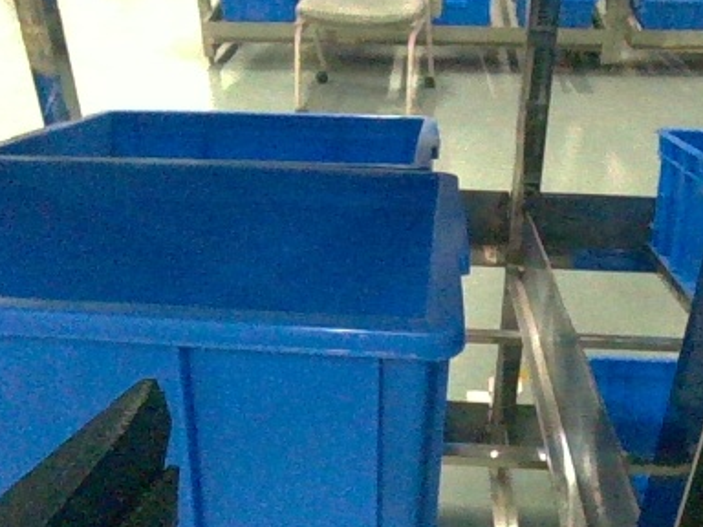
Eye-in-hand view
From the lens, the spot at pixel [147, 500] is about 0.09 m away.
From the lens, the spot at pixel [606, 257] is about 1.00 m away.
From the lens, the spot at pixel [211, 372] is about 0.38 m away.
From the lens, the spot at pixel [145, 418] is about 0.09 m away.
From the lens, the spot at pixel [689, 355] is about 0.27 m away.
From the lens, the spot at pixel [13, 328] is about 0.37 m away.
